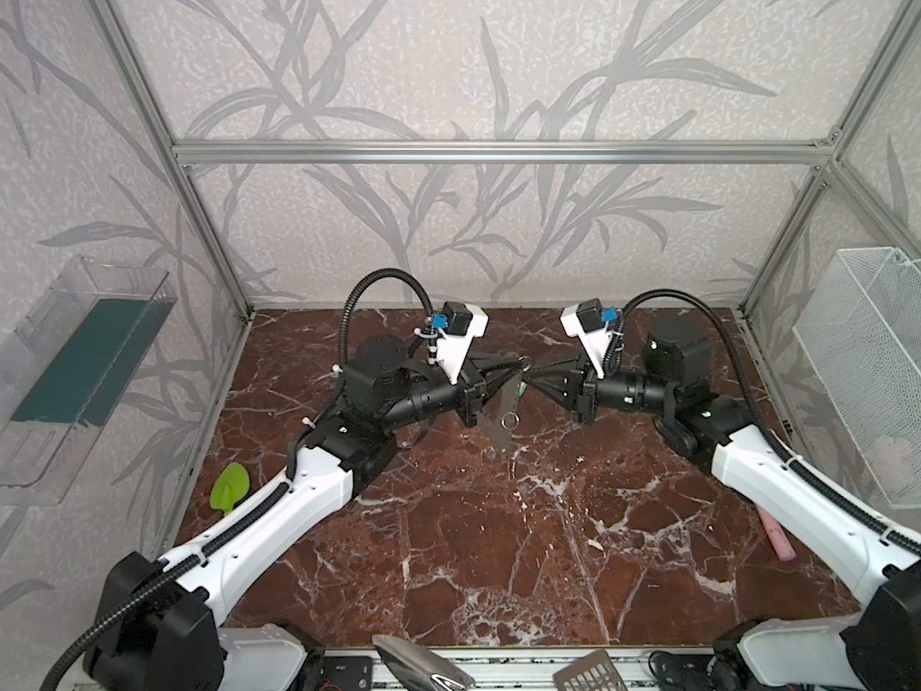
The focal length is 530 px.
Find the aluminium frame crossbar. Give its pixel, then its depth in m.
(180, 152), 0.960 m
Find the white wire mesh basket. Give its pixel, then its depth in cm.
(915, 421), 79.6 cm
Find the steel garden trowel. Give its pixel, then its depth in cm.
(438, 681), 74.3 cm
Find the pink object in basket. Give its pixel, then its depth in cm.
(891, 470), 74.6 cm
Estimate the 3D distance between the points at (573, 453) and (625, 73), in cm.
66.9
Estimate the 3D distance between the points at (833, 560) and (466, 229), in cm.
85.6
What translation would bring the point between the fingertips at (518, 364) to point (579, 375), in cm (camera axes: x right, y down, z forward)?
7.3, 1.3, -3.5
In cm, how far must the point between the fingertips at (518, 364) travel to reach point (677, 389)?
19.8
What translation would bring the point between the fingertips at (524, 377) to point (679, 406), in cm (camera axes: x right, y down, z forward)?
16.9, 2.9, -10.5
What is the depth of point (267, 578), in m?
0.858
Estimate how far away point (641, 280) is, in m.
1.236
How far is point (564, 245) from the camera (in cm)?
116.8
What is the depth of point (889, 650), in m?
0.423
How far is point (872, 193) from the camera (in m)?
0.898
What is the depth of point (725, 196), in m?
1.068
